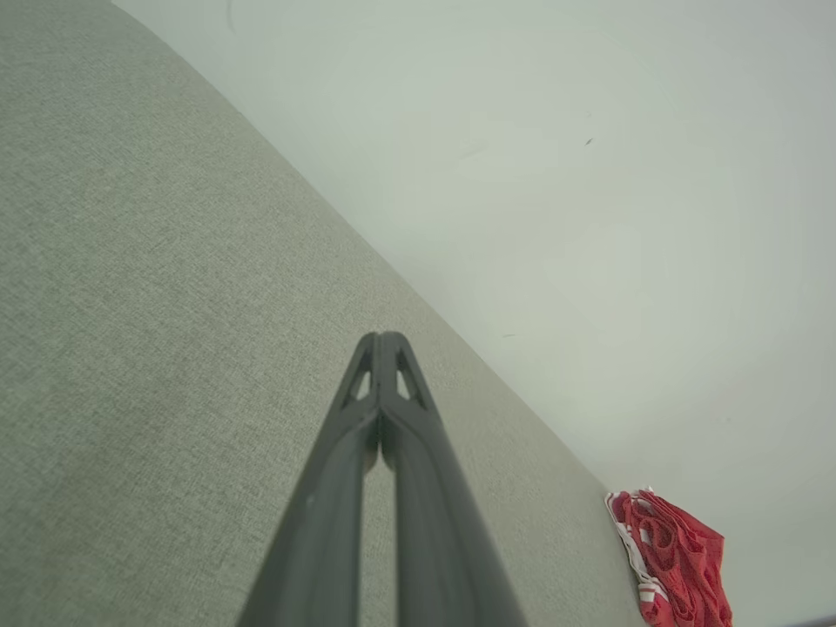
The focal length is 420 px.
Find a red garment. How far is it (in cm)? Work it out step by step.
Pixel: (678, 542)
Edge pixels: (650, 574), (720, 535)
Apparent span = √((720 − 650)² + (574 − 535)²) = 80 px
True span ≈ 9.1 cm
Distance from the camera = focal length × true span / apparent span = 420 × 9.1 / 80 = 47.8 cm
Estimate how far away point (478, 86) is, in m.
0.48
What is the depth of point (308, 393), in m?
0.23
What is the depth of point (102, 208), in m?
0.20
